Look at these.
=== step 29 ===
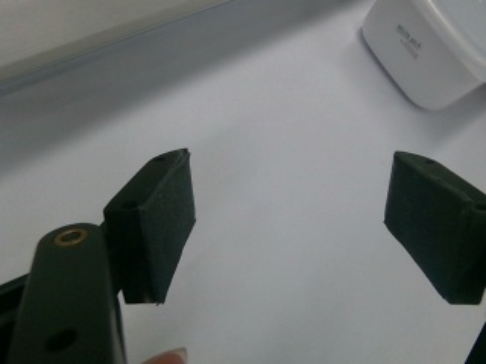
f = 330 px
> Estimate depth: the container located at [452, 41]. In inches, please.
Close to 8.5 inches.
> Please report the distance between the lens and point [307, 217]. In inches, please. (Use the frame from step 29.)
Approximately 8.0 inches.
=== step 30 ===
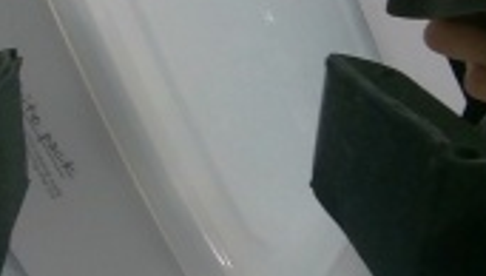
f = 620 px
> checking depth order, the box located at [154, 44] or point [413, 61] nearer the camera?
The nearer one is the box located at [154, 44].
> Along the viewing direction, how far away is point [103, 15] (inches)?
That's 4.0 inches.
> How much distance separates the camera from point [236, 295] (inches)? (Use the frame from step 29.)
Roughly 6.8 inches from the viewpoint.
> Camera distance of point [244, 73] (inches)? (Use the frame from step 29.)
Depth: 9.2 inches.
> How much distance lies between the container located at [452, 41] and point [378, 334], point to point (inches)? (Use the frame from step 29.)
About 7.8 inches, straight-line.
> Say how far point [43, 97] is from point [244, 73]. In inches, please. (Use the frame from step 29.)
That's roughly 4.8 inches.
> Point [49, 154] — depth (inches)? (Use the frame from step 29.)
It's 7.0 inches away.
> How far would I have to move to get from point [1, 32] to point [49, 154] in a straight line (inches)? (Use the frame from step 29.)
Straight line: 2.7 inches.
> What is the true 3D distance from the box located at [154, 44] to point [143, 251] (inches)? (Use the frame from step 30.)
That's roughly 1.6 inches.
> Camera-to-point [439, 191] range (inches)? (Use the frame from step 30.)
The depth is 3.2 inches.
